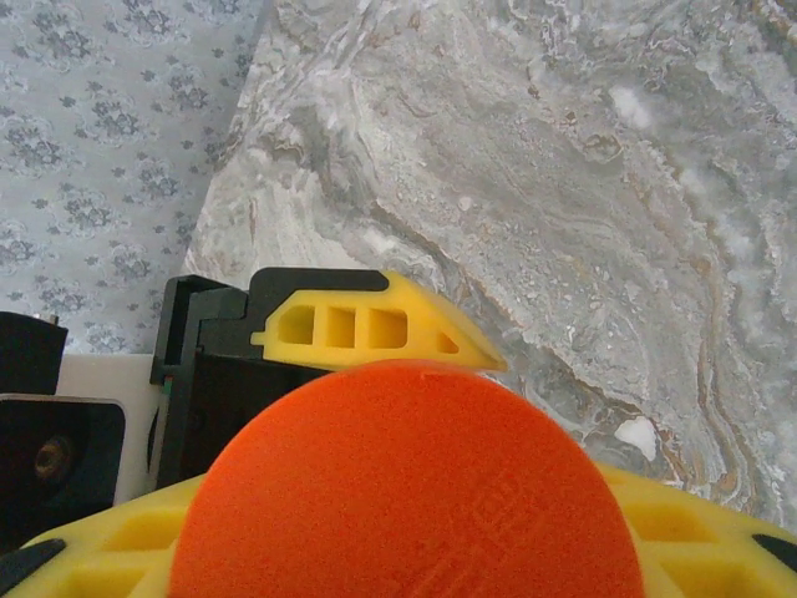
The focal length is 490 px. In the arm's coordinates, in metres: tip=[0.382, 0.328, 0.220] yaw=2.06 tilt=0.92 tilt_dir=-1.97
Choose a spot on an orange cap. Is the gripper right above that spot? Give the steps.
Orange cap: at (396, 479)
Where the gripper would land: (659, 431)
Error right in the picture: about 0.026 m, after correcting for the viewing angle (in raw pixels, the point is left of the landing spot)
Error up in the picture: about 0.006 m, after correcting for the viewing angle (in raw pixels, the point is below the landing spot)
Picture right, in the arm's axes = (cos(yaw), sin(yaw)) = (cos(2.06), sin(2.06)) = (-0.470, 0.883)
Picture up, in the arm's axes = (-sin(yaw), cos(yaw)) = (-0.883, -0.470)
Move = error right * picture right + error up * picture up = 0.026 * (-0.470, 0.883) + 0.006 * (-0.883, -0.470) = (-0.018, 0.020) m
Goal = tip + move = (0.382, 0.328) + (-0.018, 0.020) = (0.364, 0.348) m
Length of the move = sqrt((-0.018)^2 + 0.020^2) = 0.027 m
Lined up (within 0.02 m)? 0.027 >= 0.02, so no
